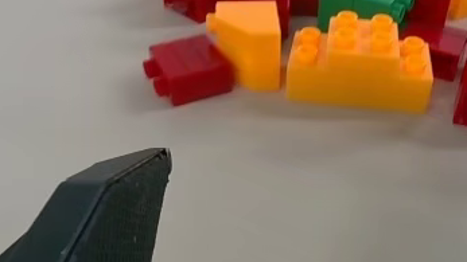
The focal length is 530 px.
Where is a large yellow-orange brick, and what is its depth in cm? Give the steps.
Location: (360, 65)
Edge pixels: (291, 52), (432, 67)
Apparent span = √((432 - 291)² + (67 - 52)²) = 142 px
True span ≈ 6.0 cm
Distance = focal length · true span / apparent span = 530 · 6.0 / 142 = 22.4 cm
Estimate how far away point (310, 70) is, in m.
0.22
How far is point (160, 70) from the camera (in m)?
0.22
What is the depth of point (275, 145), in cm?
21.0
